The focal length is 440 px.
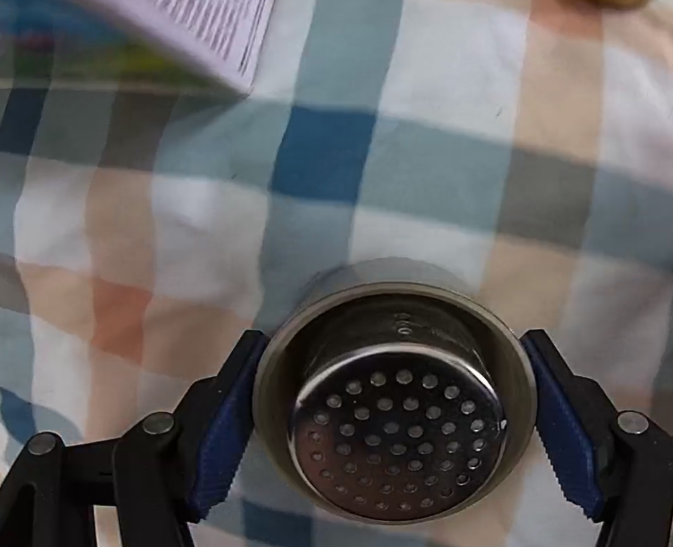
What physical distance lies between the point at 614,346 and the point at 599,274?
24 millimetres

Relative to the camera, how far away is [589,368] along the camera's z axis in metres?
0.114

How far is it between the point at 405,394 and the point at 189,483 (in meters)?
0.043

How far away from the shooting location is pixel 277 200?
11.8 centimetres

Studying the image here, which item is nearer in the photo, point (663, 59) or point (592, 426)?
point (592, 426)

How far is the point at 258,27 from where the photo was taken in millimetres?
107

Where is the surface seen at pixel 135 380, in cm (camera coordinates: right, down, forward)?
(-6.9, 3.7, 13.4)

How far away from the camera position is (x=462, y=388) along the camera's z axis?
0.075 meters

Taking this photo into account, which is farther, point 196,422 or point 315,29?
point 315,29

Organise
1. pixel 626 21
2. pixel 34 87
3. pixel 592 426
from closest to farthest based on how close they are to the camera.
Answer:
pixel 592 426 → pixel 626 21 → pixel 34 87

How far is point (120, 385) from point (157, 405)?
0.052ft

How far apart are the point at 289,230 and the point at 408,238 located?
0.033m

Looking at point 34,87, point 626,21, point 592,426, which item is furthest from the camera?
point 34,87

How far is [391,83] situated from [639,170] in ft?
0.255

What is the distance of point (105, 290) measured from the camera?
5.18 inches

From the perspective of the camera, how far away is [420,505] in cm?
8.4

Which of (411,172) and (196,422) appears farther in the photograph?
(411,172)

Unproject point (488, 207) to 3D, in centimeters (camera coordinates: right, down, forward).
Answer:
(4.1, -1.7, 11.1)

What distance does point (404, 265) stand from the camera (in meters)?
0.110

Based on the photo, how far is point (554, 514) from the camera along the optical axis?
0.122 metres

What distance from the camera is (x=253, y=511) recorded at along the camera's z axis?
0.137 meters

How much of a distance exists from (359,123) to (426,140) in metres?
0.019

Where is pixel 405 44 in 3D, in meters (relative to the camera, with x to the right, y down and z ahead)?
(0.018, -0.063, 0.107)
